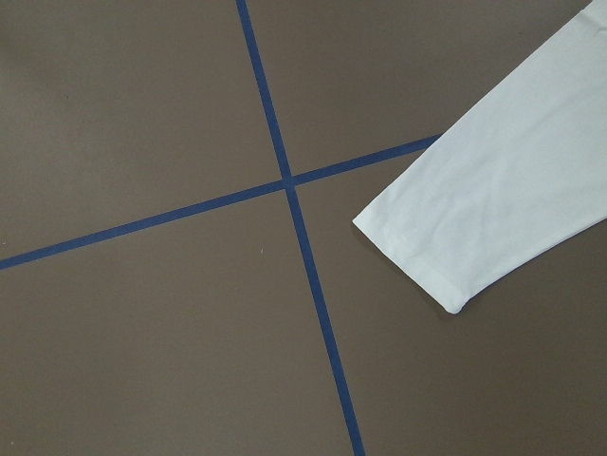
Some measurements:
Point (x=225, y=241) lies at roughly 439mm from the camera.
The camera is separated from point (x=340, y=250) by 425mm.
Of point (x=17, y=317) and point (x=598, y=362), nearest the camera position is point (x=598, y=362).
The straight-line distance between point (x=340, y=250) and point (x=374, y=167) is 87mm.
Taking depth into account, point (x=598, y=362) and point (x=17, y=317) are 563mm apart.
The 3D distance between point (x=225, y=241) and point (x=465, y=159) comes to 246mm.
